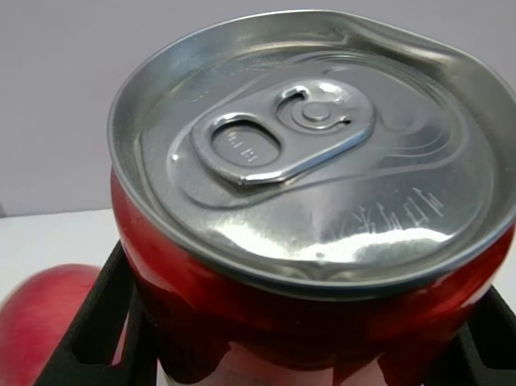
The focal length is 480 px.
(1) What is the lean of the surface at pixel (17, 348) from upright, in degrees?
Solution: 36
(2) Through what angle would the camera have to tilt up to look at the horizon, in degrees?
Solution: 39
